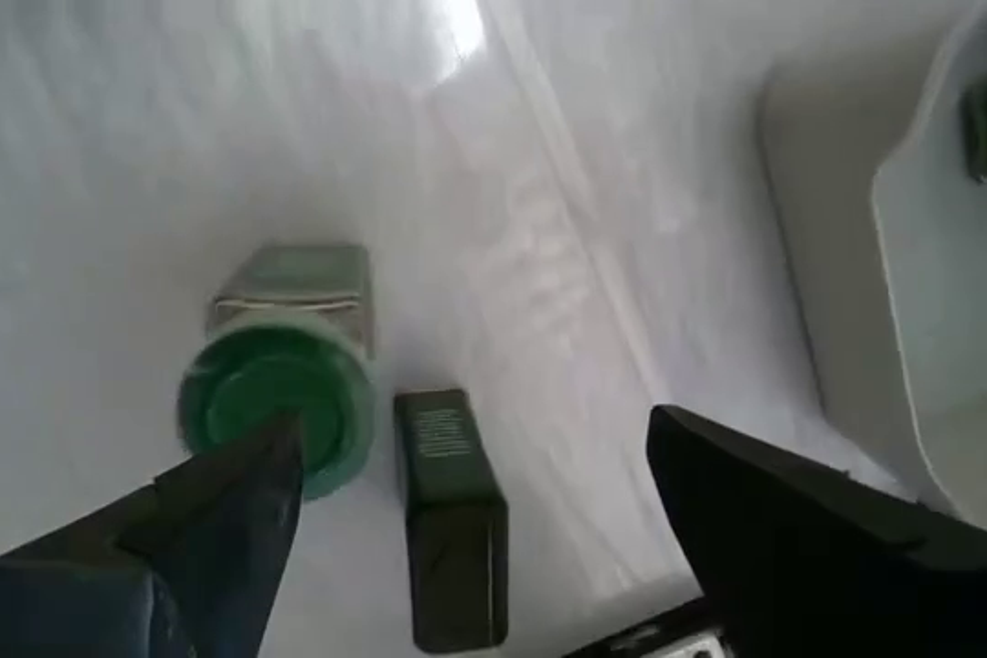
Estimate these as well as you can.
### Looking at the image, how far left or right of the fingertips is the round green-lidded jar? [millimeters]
Left: 42 millimetres.

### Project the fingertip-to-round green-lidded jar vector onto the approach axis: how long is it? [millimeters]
19 millimetres.

